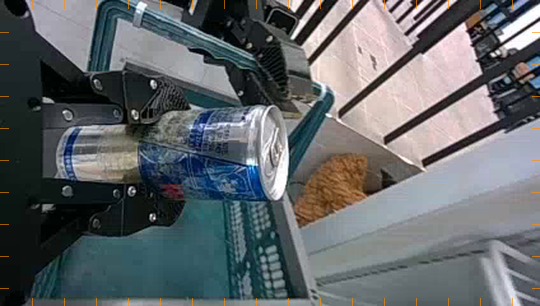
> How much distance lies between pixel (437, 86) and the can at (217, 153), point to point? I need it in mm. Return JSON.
{"answer_mm": 2467}
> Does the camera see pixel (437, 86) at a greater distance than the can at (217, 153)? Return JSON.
{"answer": true}
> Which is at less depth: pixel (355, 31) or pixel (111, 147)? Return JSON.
{"answer": "pixel (111, 147)"}
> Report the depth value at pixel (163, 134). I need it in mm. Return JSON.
{"answer_mm": 146}
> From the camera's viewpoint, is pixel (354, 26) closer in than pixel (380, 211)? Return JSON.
{"answer": false}
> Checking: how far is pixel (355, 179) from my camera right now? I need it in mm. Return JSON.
{"answer_mm": 1226}
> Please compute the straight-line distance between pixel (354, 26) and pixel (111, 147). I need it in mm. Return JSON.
{"answer_mm": 2007}
